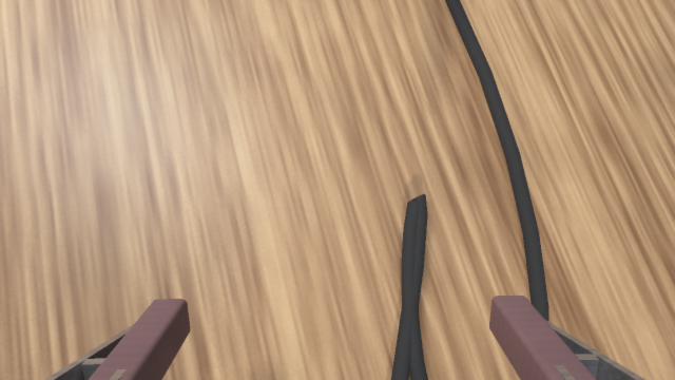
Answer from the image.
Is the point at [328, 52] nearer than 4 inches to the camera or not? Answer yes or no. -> no
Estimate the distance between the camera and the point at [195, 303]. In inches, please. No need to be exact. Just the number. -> 5
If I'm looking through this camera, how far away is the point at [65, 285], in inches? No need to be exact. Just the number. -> 5
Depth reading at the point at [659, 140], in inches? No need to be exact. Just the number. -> 7
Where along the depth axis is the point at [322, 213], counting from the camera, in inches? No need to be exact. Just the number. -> 6
